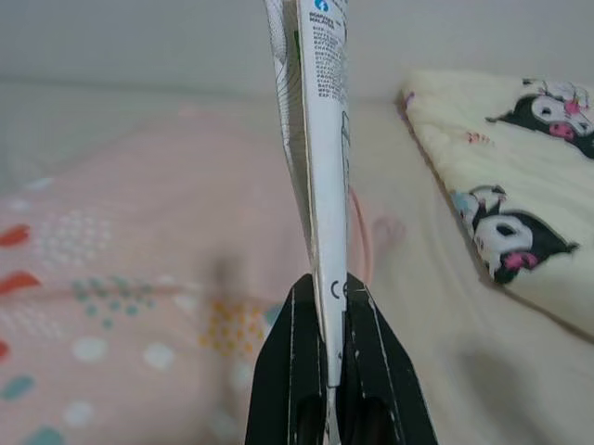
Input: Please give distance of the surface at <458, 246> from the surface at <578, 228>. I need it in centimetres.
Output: Roughly 15.8 cm in a straight line.
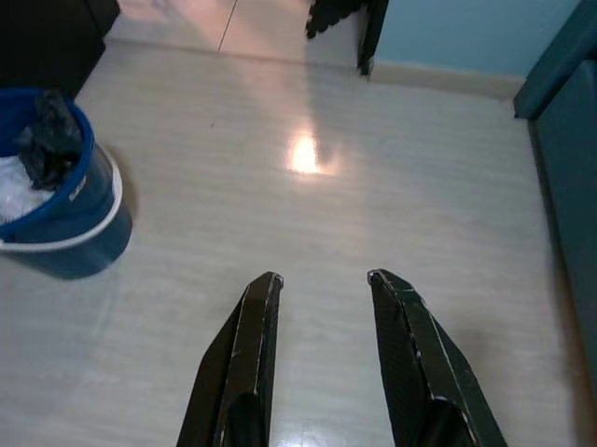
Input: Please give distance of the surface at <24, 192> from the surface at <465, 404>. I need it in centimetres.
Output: Roughly 87.7 cm in a straight line.
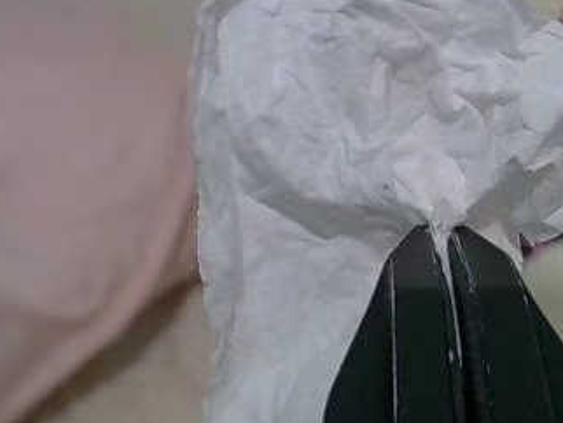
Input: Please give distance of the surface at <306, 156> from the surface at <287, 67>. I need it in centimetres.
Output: Roughly 1.9 cm in a straight line.
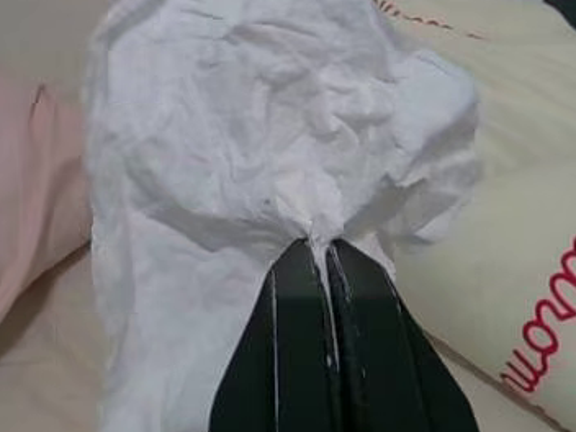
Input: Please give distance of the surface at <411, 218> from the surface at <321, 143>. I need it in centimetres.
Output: Roughly 2.4 cm in a straight line.
